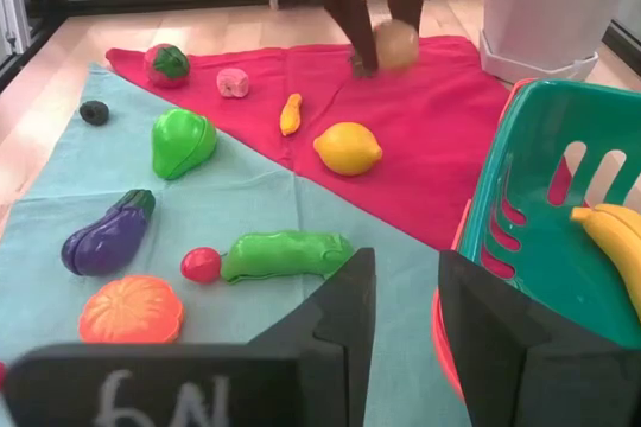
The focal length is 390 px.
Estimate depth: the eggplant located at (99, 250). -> 25 centimeters
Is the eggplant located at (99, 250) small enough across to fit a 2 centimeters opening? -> no
